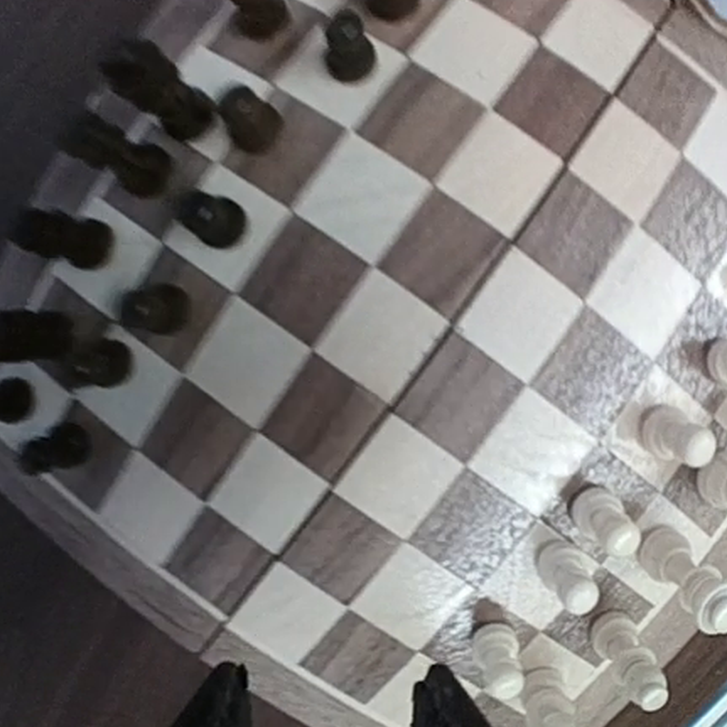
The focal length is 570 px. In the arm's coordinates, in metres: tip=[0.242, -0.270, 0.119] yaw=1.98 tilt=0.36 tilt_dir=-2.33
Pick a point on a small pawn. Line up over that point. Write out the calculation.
Small pawn: pixel (672, 437)
Spot straight below the gripper: (370, 540)
Gap right in the image ≈ 0.089 m
Gap up in the image ≈ 0.036 m
Image right, in the arm's axes = (cos(yaw), sin(yaw)) = (cos(1.98), sin(1.98)) = (-0.398, 0.917)
Image up, in the arm's axes = (-sin(yaw), cos(yaw)) = (-0.917, -0.398)
Move = gap right × image right + gap up × image up = 0.089 × (-0.398, 0.917) + 0.036 × (-0.917, -0.398) = (-0.068, 0.067) m
New position = tip + move = (0.242, -0.270) + (-0.068, 0.067) = (0.174, -0.203) m
Length of the move = √((-0.068)² + 0.067²) = 0.095 m
Lined up to begin with (within 0.02 m)? 0.095 ≥ 0.02, so no
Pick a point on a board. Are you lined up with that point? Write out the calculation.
Board: pixel (496, 240)
Spot straight below the gripper: (370, 540)
Gap right in the image ≈ 0.037 m
Gap up in the image ≈ 0.092 m
Image right, in the arm's axes = (cos(yaw), sin(yaw)) = (cos(1.98), sin(1.98)) = (-0.398, 0.917)
Image up, in the arm's axes = (-sin(yaw), cos(yaw)) = (-0.917, -0.398)
Move = gap right × image right + gap up × image up = 0.037 × (-0.398, 0.917) + 0.092 × (-0.917, -0.398) = (-0.099, -0.003) m
New position = tip + move = (0.242, -0.270) + (-0.099, -0.003) = (0.143, -0.273) m
Length of the move = √((-0.099)² + (-0.003)²) = 0.099 m
Lined up (within 0.02 m)? 0.099 ≥ 0.02, so no
